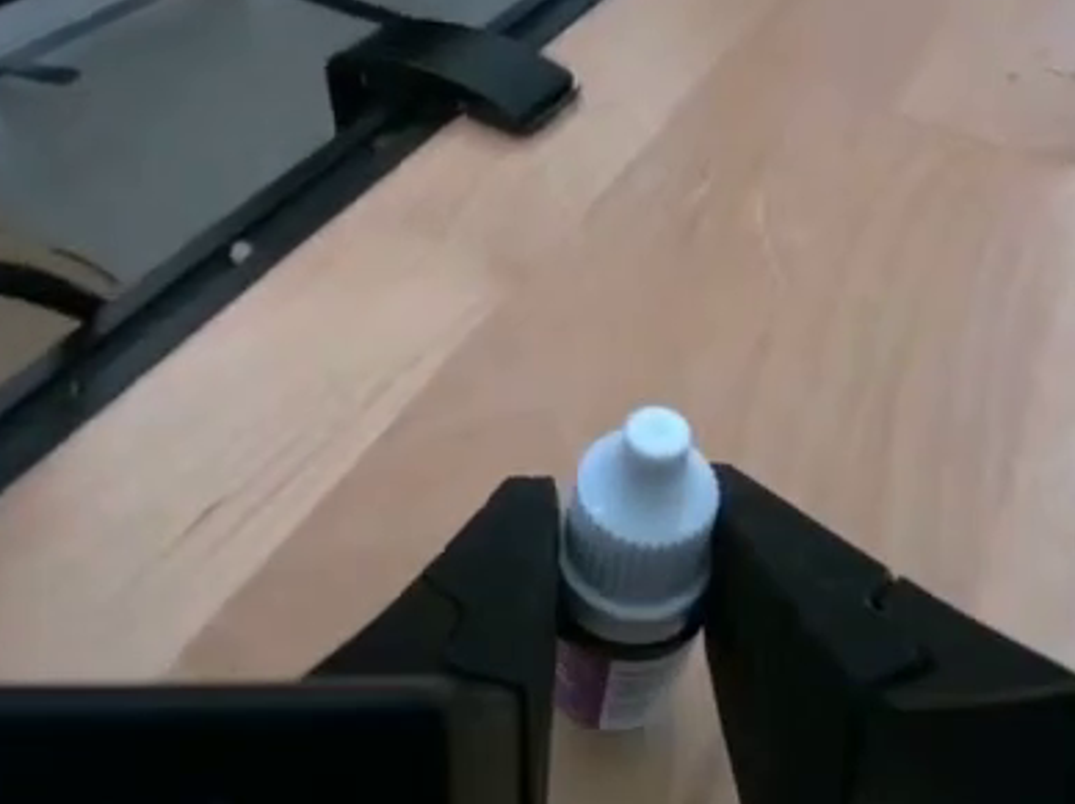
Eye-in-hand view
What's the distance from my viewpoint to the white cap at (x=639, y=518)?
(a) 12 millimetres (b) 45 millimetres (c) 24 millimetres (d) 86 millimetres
(d)
